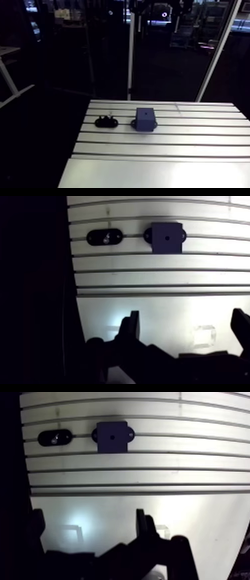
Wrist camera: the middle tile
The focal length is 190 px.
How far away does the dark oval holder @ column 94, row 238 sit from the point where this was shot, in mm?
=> It's roughly 500 mm from the lens.
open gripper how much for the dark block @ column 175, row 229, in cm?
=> 7.4 cm
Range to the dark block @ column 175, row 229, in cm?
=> I'd say 44.5 cm.
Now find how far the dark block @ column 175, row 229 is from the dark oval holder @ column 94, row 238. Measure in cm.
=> Around 22.2 cm, point to point.
